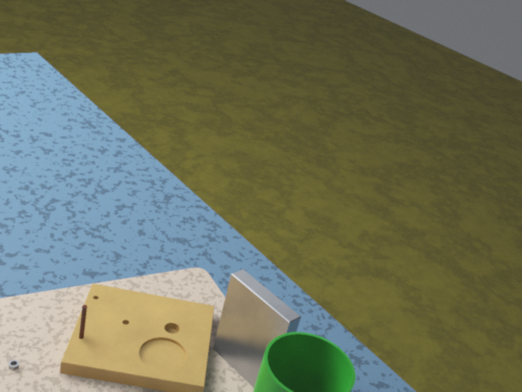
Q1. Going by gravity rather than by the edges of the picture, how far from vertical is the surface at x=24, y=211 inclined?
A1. 90°

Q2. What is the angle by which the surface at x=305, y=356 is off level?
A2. 90°

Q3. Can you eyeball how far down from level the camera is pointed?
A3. 29°

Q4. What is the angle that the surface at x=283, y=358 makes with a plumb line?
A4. 0°

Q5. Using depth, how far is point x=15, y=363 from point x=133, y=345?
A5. 4.7 inches

